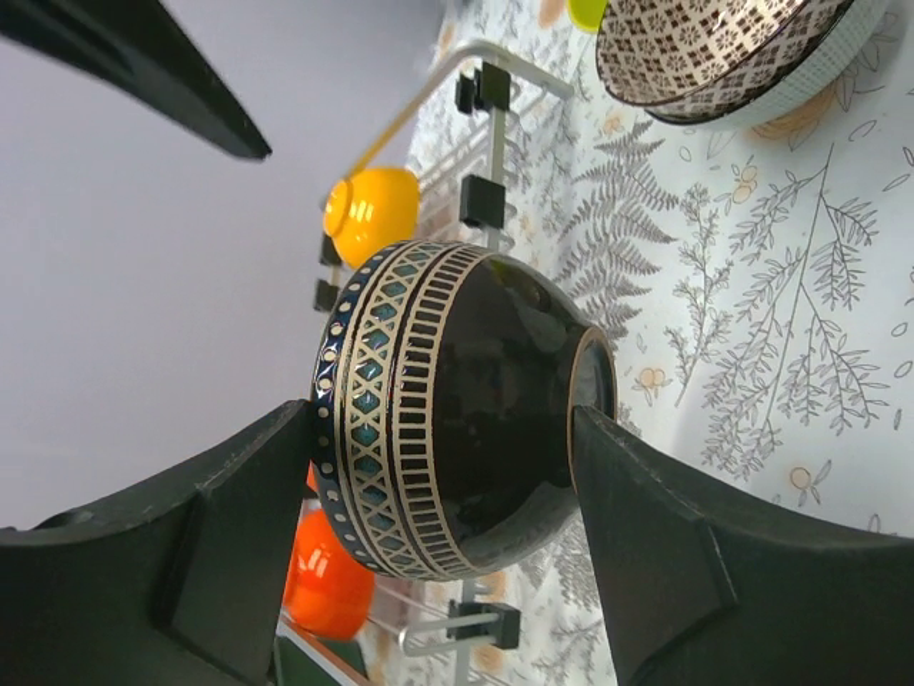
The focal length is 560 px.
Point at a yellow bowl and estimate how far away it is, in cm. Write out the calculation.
Pixel: (373, 206)
Endpoints: (329, 235), (417, 185)
Apparent size = sqrt((417 - 329)^2 + (235 - 185)^2) = 101 px
Actual size ≈ 9.2 cm
Depth = focal length * actual size / apparent size = 560 * 9.2 / 101 = 51.0 cm
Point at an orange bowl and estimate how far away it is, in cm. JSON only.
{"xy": [329, 593], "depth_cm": 42.3}
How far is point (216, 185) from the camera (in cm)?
60.5
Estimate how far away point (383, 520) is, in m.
0.139
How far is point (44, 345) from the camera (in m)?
0.553
